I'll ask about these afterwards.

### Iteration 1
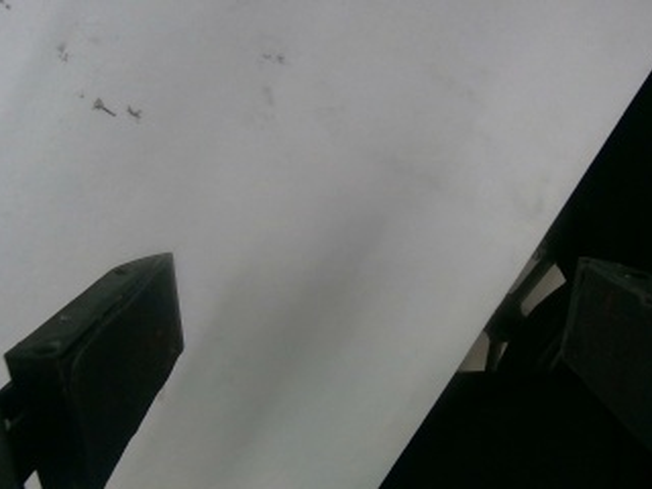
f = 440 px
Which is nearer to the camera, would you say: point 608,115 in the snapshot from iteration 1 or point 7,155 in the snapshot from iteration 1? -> point 7,155 in the snapshot from iteration 1
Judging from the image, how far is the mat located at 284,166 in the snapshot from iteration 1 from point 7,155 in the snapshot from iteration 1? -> 4.0 inches

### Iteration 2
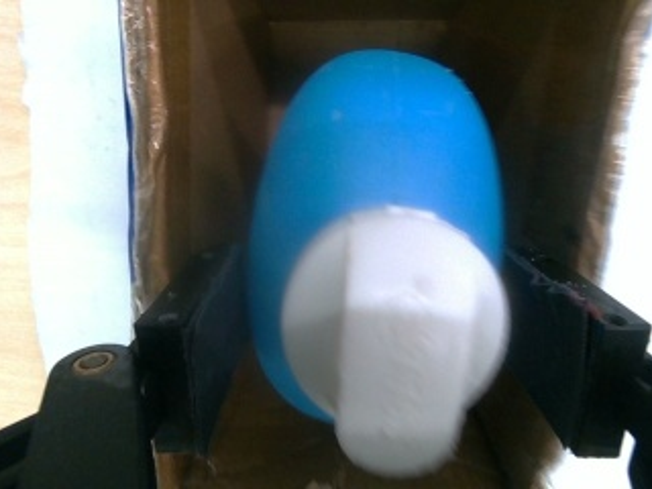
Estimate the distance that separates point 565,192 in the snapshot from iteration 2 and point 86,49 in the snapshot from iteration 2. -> 9.8 inches
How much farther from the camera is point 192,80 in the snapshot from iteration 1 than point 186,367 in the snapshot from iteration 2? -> 3.9 inches
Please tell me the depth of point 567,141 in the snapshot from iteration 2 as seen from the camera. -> 4.0 inches
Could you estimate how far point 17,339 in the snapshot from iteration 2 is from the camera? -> 11.5 inches
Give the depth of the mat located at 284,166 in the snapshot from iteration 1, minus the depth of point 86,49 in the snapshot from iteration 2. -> -2.4 inches
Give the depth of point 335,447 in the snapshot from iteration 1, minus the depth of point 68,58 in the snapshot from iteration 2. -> -1.6 inches
